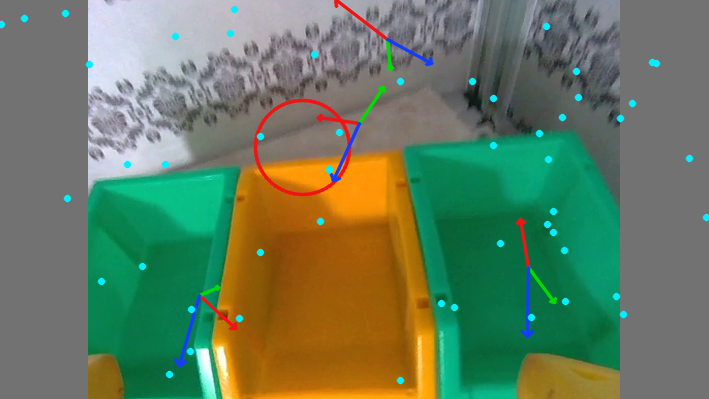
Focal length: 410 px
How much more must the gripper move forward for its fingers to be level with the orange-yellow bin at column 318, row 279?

Approximately 20.6 cm

